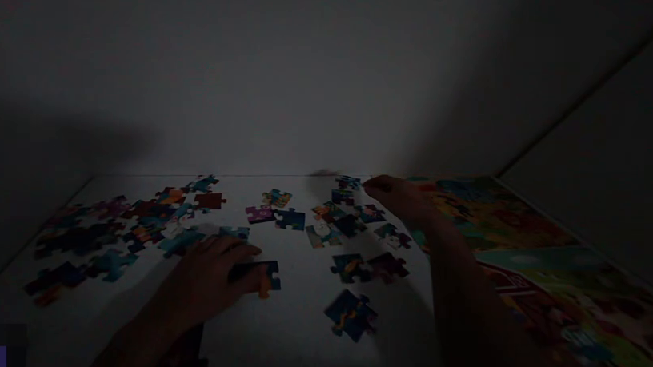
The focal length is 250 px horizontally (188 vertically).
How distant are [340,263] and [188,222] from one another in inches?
9.88

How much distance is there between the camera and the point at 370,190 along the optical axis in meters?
0.432

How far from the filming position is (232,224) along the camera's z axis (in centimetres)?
41.5

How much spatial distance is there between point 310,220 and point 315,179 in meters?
0.139

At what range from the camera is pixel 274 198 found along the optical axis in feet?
1.570

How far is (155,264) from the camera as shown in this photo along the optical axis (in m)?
0.343

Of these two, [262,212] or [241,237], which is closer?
[241,237]

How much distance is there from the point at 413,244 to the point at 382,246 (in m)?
0.053

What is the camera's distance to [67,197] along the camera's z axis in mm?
389

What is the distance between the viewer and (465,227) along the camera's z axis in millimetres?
516

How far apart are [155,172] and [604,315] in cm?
74.7

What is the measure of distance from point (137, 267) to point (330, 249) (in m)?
0.270

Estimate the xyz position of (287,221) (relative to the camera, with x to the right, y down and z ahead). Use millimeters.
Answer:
(-69, 82, 443)

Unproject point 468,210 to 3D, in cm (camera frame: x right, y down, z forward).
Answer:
(27.9, 6.4, 56.7)

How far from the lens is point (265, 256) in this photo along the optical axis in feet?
1.245

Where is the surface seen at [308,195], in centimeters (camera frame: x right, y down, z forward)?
(-3.8, 2.9, 50.3)

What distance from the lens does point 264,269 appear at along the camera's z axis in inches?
13.80

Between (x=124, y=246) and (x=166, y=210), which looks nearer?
(x=124, y=246)

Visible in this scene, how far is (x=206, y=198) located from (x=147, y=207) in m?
0.097

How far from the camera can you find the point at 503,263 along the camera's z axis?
18.62 inches
